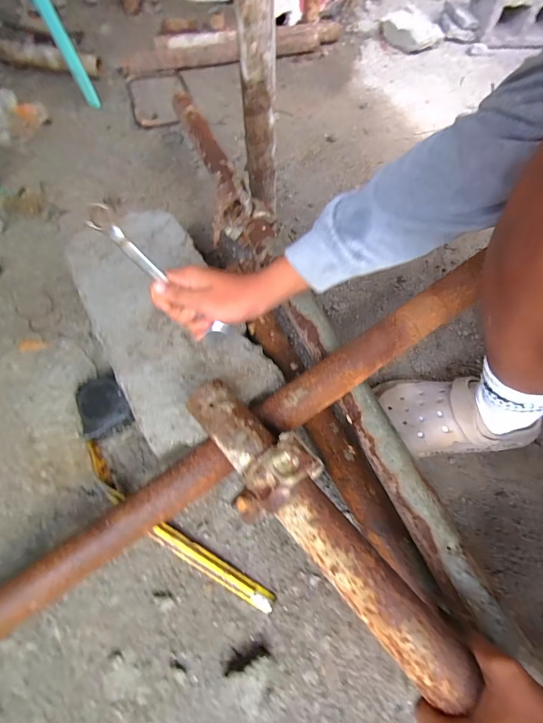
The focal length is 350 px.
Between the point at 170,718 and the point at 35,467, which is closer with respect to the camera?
the point at 170,718

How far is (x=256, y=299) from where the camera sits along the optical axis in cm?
38.2

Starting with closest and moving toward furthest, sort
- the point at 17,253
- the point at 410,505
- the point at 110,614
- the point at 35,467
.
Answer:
1. the point at 410,505
2. the point at 110,614
3. the point at 35,467
4. the point at 17,253

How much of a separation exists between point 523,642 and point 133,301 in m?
0.573

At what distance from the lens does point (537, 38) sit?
1127mm

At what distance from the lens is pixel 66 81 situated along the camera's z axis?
962mm

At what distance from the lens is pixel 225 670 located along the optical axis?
1.331ft

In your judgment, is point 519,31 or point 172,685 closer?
point 172,685

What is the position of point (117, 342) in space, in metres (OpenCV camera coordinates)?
(-0.207, -0.025, 0.471)

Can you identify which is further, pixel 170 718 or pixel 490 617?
pixel 170 718

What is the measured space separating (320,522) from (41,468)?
431 millimetres

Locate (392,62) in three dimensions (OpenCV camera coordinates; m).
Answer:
(0.376, -0.929, 1.092)

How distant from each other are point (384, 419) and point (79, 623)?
44.9 cm

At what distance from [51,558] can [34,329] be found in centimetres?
39.7

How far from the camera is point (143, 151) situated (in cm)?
83.9

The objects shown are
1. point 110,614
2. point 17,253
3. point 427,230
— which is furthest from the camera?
point 17,253

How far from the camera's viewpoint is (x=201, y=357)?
0.459 metres

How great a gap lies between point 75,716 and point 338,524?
38.5 centimetres

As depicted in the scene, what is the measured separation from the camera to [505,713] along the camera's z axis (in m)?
0.235

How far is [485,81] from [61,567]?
1.512 m

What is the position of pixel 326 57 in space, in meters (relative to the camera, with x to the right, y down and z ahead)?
(0.169, -0.943, 1.090)

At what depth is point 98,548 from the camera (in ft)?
1.238

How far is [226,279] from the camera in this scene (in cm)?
37.9
